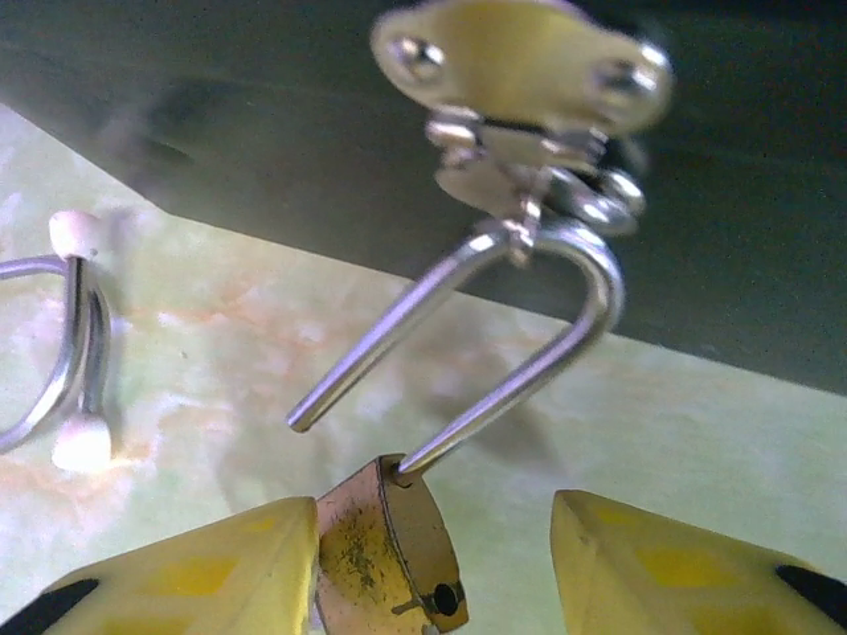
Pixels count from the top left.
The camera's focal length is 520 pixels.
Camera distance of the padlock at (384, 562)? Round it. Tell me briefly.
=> The padlock at (384, 562) lies at roughly 8 cm from the camera.
